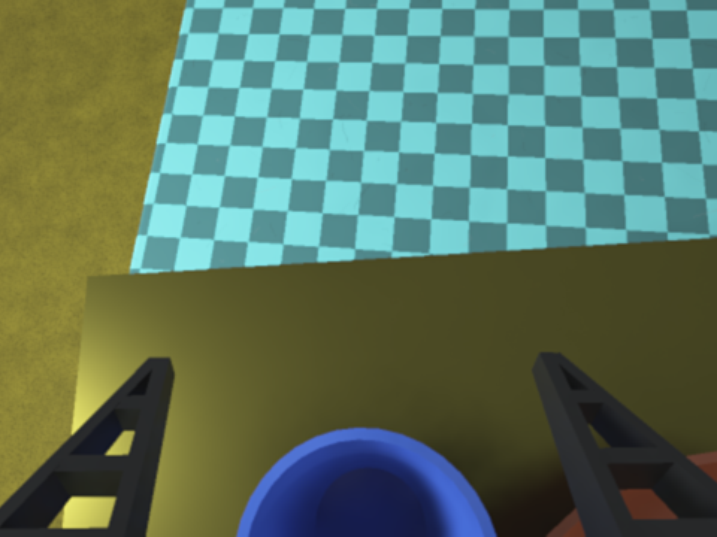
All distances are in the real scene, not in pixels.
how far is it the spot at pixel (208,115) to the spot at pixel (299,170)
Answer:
Looks like 5.8 cm.
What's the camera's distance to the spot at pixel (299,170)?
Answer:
26.5 cm, roughly.
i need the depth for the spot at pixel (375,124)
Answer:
The camera is 27.1 cm from the spot at pixel (375,124).
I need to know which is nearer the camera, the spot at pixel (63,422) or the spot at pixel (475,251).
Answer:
Going with the spot at pixel (475,251).
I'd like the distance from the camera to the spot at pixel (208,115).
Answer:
27.7 cm, roughly.
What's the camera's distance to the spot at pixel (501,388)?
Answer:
About 23.2 cm from the camera.
